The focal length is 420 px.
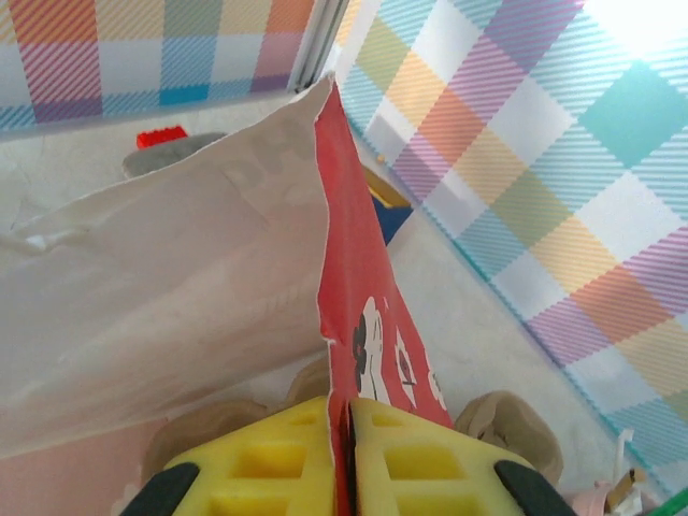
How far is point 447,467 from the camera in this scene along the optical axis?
0.067 meters

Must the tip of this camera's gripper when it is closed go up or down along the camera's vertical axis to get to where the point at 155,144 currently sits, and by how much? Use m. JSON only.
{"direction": "up", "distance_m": 0.183}

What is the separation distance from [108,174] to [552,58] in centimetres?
57.5

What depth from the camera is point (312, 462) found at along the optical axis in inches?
2.52

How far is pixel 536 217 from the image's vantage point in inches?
23.95

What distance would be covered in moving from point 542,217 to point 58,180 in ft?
2.084

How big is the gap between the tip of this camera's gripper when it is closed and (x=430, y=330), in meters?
0.512

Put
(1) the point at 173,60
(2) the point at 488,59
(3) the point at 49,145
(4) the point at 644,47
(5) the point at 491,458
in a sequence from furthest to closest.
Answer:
(1) the point at 173,60, (2) the point at 488,59, (3) the point at 49,145, (4) the point at 644,47, (5) the point at 491,458

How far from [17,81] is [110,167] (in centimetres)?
15.2

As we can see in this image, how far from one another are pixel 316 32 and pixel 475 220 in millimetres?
440

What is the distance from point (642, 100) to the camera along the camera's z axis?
472mm

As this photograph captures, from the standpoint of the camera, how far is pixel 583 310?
608 mm

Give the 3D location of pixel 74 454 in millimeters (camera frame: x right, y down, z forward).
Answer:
(-219, 161, 347)

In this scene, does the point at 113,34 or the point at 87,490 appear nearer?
the point at 87,490

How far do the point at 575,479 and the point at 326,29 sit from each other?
79.7 cm

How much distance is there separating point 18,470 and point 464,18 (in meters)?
0.704

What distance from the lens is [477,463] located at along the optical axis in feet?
0.204

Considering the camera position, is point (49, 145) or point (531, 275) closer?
point (49, 145)

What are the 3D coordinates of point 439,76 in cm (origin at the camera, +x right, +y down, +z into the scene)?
(15.3, -27.9, 64.2)

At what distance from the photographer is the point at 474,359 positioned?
58.8cm

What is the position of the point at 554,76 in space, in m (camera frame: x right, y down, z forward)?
(0.271, -0.230, 0.528)

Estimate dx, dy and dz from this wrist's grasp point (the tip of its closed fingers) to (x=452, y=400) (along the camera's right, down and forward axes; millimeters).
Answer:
(143, 145, 445)

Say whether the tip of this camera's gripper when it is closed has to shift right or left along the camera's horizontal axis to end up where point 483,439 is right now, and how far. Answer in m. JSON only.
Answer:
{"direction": "right", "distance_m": 0.157}

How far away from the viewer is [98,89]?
597mm

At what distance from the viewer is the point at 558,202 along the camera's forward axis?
579 millimetres

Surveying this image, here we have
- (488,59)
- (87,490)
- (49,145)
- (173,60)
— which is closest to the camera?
(87,490)

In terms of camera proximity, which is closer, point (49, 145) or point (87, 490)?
point (87, 490)
